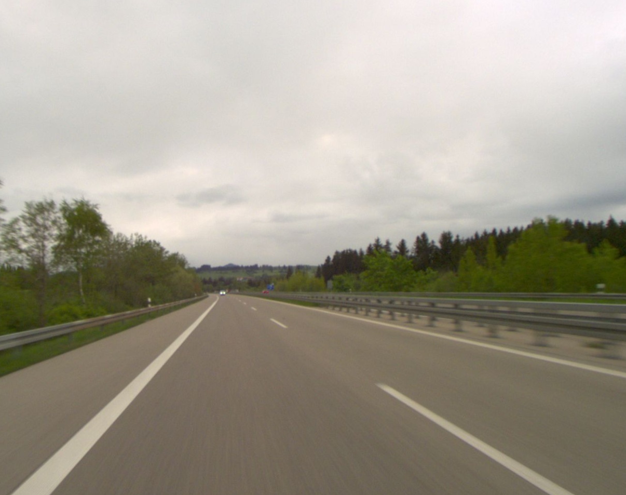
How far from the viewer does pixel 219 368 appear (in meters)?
9.75

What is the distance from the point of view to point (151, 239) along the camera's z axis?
7537cm

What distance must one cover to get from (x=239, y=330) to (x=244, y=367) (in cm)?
893

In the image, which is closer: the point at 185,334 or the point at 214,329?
the point at 185,334

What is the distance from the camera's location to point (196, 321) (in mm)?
24340

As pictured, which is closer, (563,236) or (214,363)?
(214,363)

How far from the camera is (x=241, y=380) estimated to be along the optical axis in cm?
838

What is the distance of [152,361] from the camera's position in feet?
35.4

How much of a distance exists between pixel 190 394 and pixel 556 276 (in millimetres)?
42578

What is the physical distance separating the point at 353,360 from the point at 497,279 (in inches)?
1622

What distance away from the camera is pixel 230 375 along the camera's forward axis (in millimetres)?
8919

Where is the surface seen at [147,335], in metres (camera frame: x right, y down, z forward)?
(-6.63, 3.45, 17.58)

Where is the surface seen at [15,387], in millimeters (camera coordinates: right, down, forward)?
(-5585, 2590, 7774)

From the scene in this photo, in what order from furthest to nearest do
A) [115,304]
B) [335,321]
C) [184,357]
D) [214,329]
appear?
[115,304]
[335,321]
[214,329]
[184,357]

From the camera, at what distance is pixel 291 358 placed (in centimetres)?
1095

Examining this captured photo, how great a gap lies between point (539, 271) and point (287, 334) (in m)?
35.0

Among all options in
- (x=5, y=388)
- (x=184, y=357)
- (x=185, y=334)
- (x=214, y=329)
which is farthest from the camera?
(x=214, y=329)

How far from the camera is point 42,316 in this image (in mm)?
23221

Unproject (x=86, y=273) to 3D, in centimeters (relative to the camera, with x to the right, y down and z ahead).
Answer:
(-1988, 219, 3825)

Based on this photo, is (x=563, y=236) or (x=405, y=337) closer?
(x=405, y=337)

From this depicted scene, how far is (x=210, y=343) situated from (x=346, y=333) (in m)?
4.67

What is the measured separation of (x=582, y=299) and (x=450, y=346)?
2517cm

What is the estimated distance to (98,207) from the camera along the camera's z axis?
3994cm
